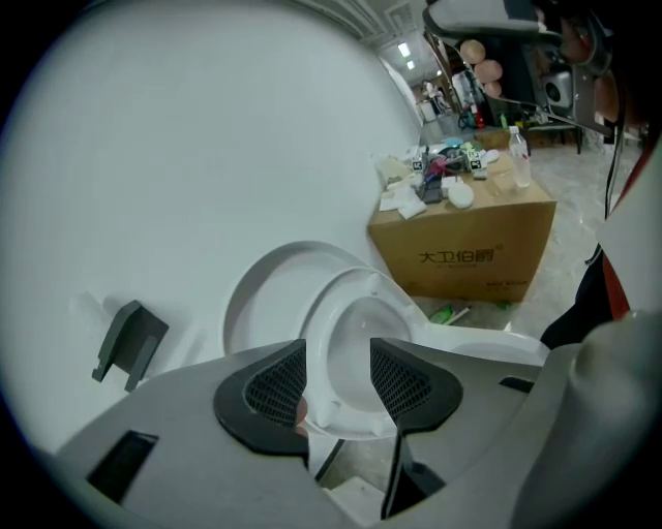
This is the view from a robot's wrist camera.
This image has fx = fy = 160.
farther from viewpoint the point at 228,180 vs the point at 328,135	point at 328,135
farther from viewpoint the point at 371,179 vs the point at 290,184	point at 371,179
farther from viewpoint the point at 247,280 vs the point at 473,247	point at 473,247
